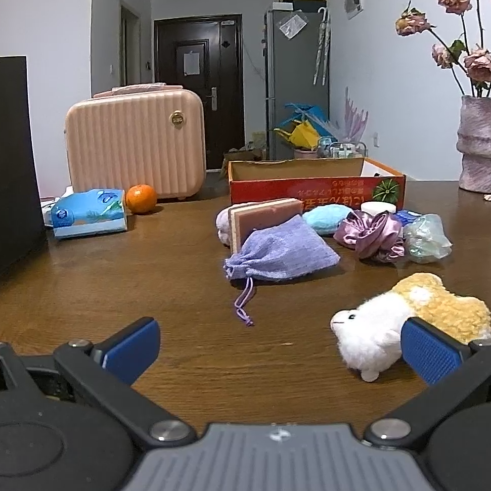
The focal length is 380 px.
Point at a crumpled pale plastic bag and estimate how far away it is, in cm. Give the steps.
Location: (427, 237)
Opposite edges: (416, 218), (435, 261)
Span in pixels = √((435 - 416)² + (261 - 218)²) = 47 px
Physical span ≈ 6.1 cm
Distance from the camera = focal length × physical span / span in pixels = 380 × 6.1 / 47 = 49.3 cm
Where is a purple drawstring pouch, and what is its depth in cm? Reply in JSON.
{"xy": [283, 254], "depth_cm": 44.5}
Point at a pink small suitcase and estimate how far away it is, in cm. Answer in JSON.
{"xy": [134, 139], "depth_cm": 74.3}
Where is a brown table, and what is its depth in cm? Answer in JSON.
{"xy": [131, 273], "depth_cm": 47.7}
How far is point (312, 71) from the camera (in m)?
3.221
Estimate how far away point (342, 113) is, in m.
2.906
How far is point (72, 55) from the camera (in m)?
2.459
